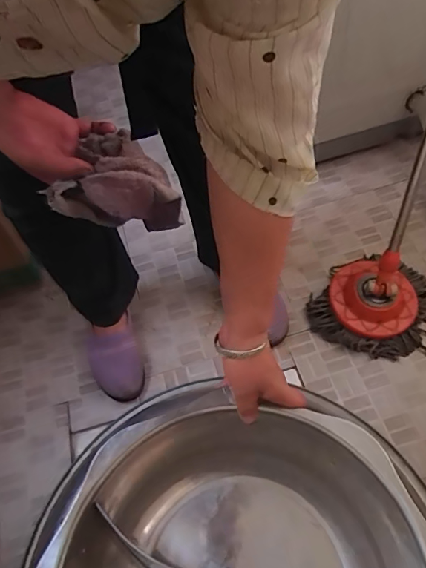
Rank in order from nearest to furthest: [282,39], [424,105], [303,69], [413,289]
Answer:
[282,39], [303,69], [413,289], [424,105]

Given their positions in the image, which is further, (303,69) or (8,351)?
(8,351)

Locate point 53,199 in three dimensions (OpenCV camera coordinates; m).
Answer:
(-0.178, -0.095, 0.491)

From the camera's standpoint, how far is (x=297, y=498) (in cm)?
54.7

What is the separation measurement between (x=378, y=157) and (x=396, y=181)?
7.5 centimetres

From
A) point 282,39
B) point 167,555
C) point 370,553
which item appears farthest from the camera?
point 167,555

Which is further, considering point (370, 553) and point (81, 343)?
point (81, 343)

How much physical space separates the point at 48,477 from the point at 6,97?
59.0cm

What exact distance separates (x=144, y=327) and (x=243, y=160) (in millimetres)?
600

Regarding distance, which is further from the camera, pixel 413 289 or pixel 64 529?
pixel 413 289

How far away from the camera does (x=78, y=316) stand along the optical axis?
3.075 feet

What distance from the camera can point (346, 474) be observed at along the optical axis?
0.487 metres

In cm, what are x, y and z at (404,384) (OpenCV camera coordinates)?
(34.1, 17.9, 78.2)

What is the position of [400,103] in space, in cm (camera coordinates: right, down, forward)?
(44.2, -42.6, 103.4)

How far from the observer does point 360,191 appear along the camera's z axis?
1064 mm

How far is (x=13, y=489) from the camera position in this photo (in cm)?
72.9

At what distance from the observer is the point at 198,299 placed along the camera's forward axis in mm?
944

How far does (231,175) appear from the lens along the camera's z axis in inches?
14.97

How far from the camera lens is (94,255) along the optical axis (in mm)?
728

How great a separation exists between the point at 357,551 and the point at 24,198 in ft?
1.970

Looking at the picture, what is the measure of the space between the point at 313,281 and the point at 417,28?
0.595 m

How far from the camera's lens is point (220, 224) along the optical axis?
432 mm

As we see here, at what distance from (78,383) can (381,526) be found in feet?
1.944
